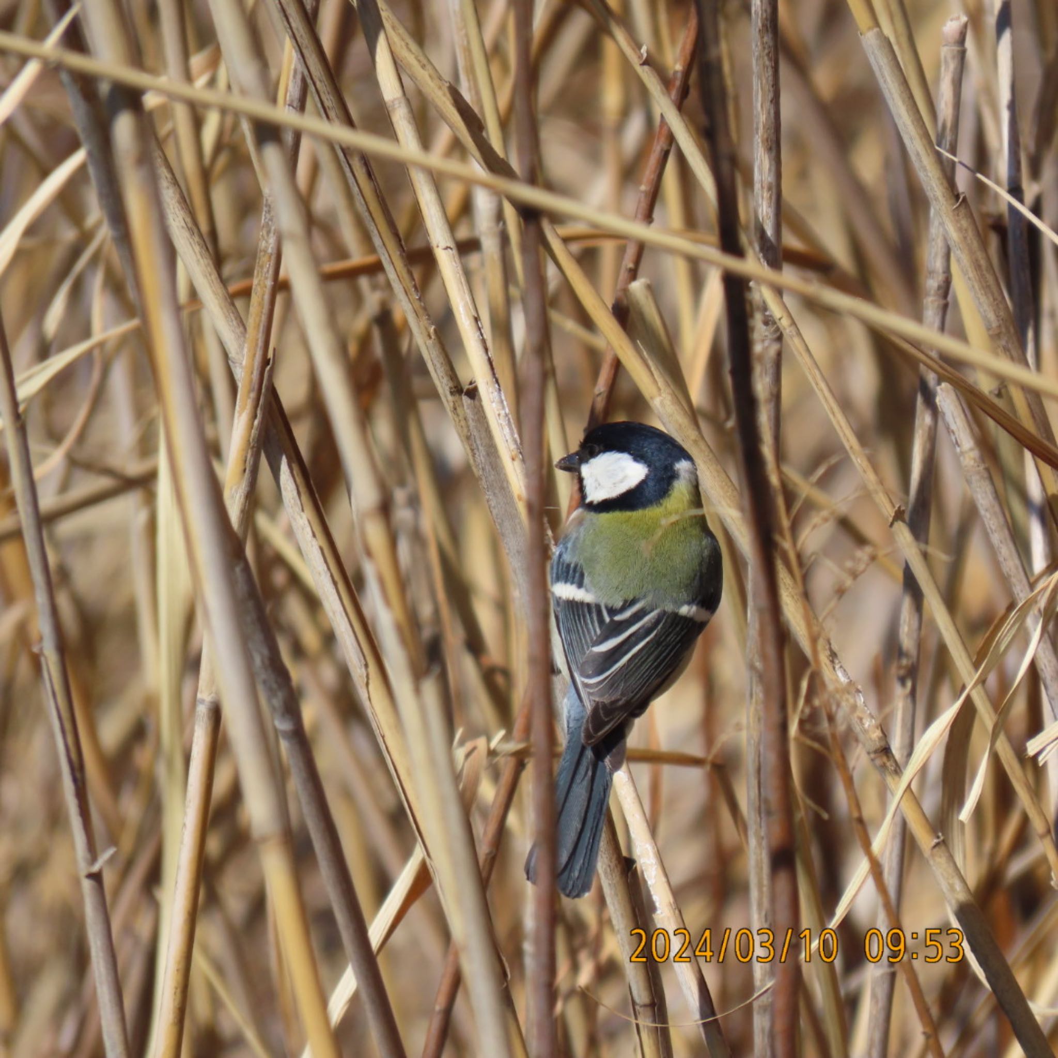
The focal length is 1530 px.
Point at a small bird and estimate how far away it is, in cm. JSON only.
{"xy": [621, 616], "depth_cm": 48.0}
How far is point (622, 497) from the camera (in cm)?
51.8
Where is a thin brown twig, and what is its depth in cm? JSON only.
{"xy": [644, 217], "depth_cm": 38.9}
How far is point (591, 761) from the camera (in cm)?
42.5
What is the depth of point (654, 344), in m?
0.39
